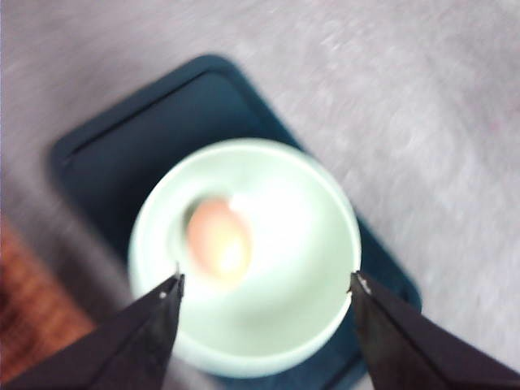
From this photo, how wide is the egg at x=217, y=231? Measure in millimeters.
57 mm.

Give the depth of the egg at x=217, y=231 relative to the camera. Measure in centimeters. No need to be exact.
27 cm.

